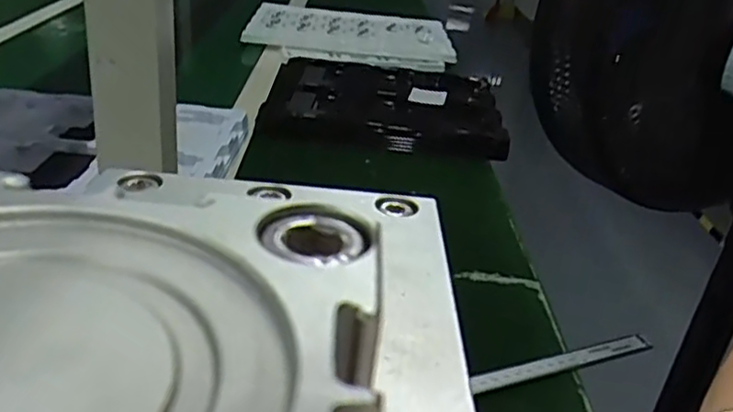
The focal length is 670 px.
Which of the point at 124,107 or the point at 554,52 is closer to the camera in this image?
the point at 124,107

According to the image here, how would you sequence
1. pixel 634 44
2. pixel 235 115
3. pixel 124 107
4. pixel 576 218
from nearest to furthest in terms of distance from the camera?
1. pixel 124 107
2. pixel 634 44
3. pixel 235 115
4. pixel 576 218

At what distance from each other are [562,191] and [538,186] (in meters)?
0.039

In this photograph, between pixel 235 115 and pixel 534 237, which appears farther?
pixel 534 237

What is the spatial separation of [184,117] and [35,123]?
0.163 metres

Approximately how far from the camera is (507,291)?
22.96 inches

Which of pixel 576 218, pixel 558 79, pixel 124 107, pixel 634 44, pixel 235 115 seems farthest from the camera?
pixel 576 218

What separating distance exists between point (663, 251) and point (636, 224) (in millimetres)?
111

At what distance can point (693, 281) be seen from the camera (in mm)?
1269

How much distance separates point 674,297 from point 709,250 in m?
0.111

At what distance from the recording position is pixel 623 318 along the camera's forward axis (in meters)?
1.319

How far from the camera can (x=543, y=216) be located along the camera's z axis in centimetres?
113.4

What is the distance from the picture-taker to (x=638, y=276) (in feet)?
4.084

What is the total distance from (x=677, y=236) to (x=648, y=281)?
119 millimetres

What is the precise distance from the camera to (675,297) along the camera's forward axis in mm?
1292

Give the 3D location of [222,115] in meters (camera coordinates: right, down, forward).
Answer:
(-0.177, -0.111, 0.825)

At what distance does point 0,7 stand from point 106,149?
1.217m

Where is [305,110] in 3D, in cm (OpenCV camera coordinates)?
(-8.1, -12.6, 89.0)

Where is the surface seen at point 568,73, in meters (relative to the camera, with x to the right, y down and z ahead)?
(0.168, -0.110, 0.558)

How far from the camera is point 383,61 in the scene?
121.2 cm

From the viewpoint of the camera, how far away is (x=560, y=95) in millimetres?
574

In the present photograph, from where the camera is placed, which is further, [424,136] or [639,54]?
[424,136]

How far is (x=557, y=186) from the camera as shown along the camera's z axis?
41.78 inches
